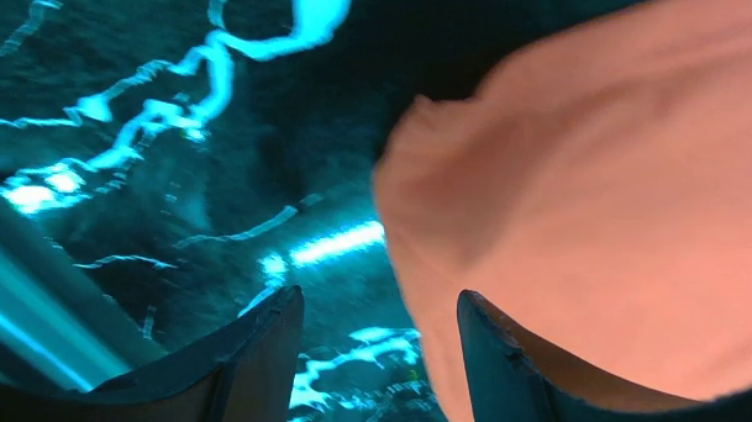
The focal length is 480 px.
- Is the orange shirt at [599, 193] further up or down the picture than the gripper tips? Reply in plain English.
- In the picture, the orange shirt at [599, 193] appears further up.
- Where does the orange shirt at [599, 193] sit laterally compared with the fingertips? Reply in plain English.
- Seen from the wrist camera, the orange shirt at [599, 193] is offset from the fingertips by 7.3 centimetres right.
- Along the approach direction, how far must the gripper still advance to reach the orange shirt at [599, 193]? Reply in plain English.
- Along the gripper's pointing direction, the orange shirt at [599, 193] lies ahead of the fingertips by 3.5 centimetres.
